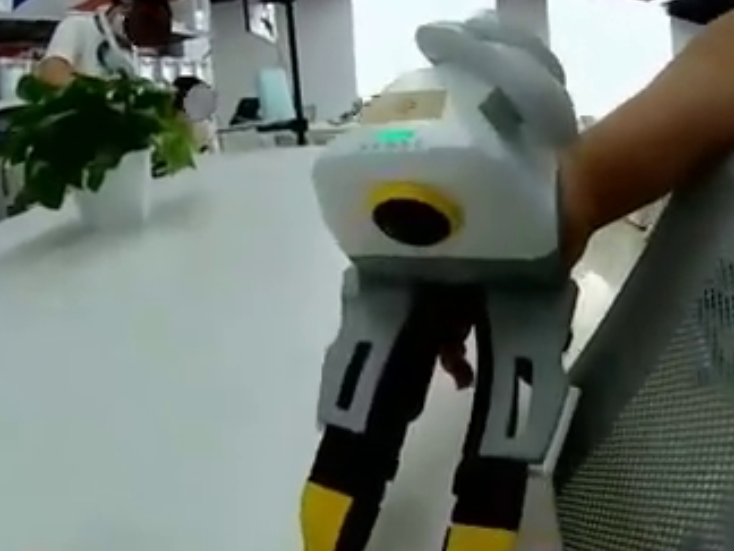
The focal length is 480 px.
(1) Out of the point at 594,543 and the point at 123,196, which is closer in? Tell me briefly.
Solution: The point at 594,543, it seems.
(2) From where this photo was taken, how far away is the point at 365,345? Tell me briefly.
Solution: About 17.9 cm from the camera.
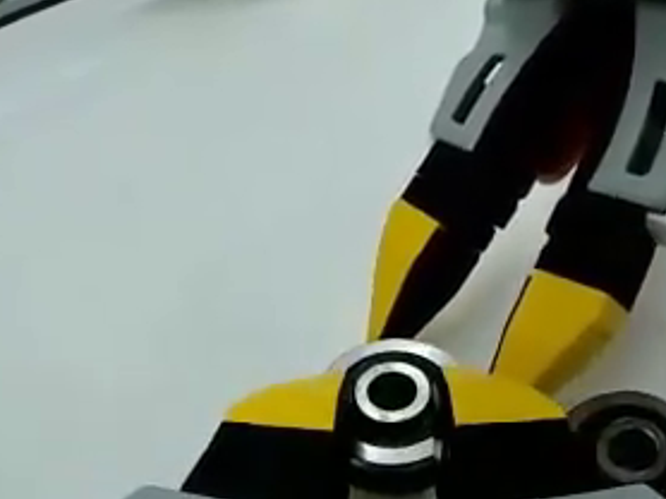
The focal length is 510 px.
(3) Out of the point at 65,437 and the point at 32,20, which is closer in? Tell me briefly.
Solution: The point at 65,437, it seems.
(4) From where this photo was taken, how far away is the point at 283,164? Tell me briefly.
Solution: About 26.9 cm from the camera.
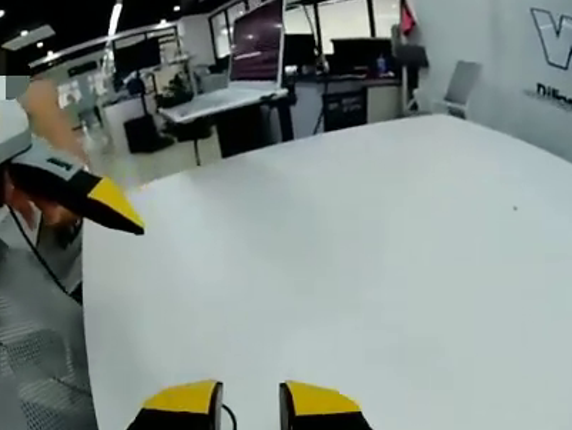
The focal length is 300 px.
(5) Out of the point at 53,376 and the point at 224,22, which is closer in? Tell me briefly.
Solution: The point at 53,376, it seems.
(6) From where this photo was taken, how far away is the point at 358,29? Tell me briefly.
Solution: About 277.9 cm from the camera.
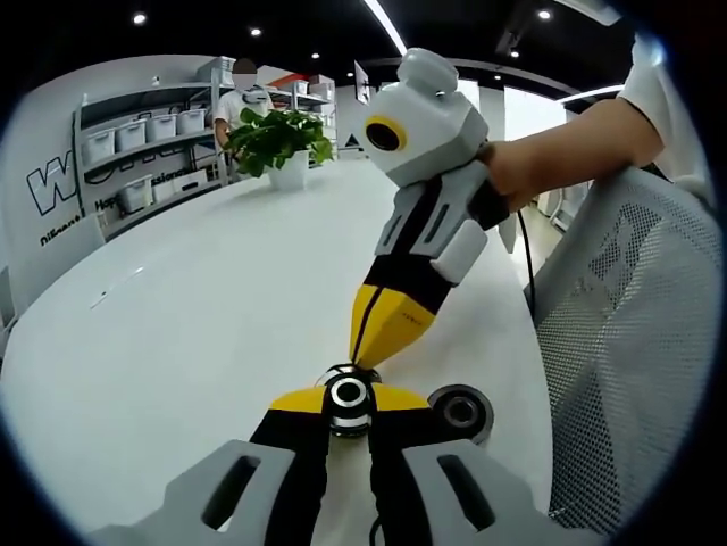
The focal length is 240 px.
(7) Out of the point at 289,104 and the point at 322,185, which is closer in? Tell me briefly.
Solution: The point at 322,185, it seems.
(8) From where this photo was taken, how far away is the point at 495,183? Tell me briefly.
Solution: About 13.8 cm from the camera.
